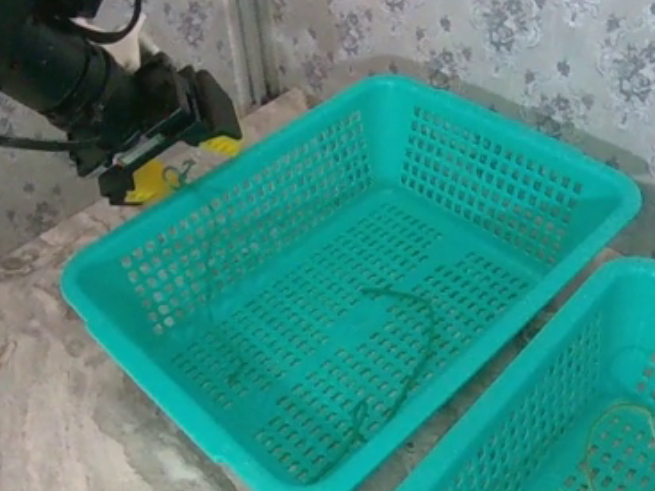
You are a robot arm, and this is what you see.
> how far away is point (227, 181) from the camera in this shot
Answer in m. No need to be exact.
0.55
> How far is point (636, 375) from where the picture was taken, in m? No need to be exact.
0.48
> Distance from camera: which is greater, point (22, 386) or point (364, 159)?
point (364, 159)
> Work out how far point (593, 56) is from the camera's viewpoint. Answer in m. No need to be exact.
0.53
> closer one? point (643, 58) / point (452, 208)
point (643, 58)
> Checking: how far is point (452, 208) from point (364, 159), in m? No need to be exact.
0.09
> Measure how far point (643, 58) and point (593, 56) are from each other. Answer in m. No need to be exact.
0.04
